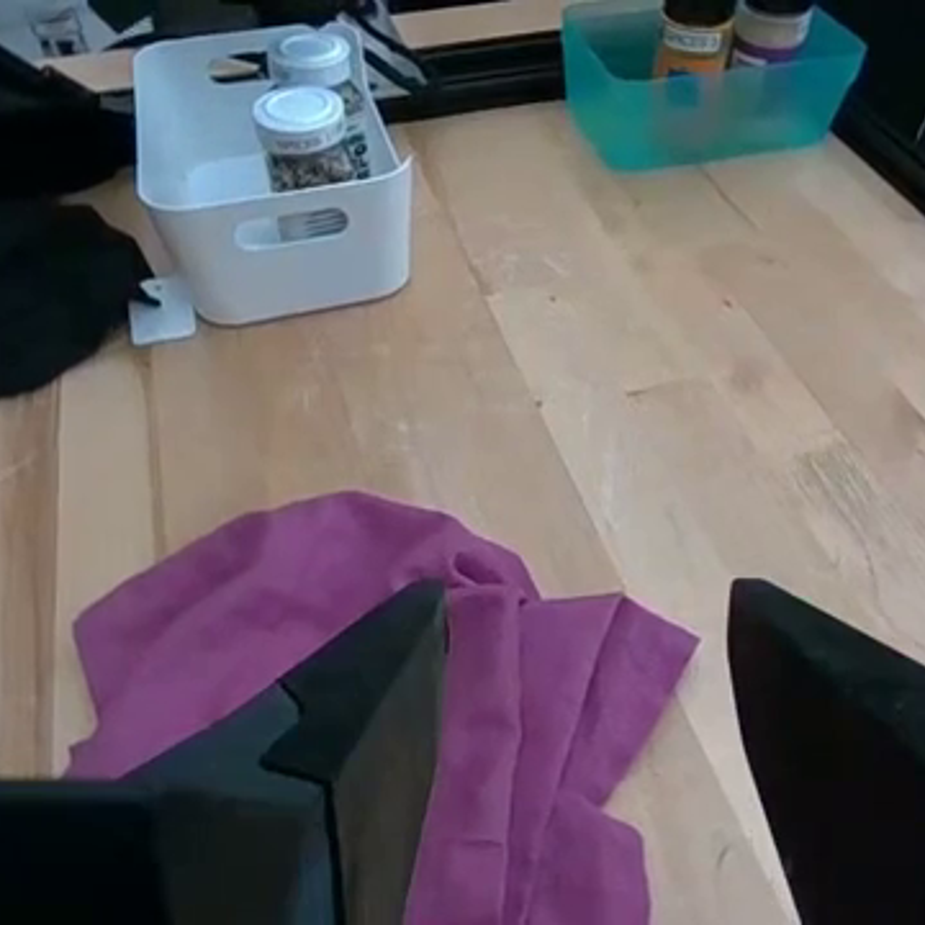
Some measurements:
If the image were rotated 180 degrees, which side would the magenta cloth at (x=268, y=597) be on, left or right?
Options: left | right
right
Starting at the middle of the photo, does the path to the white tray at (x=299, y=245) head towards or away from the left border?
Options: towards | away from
towards
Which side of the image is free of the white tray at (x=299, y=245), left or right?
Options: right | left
right
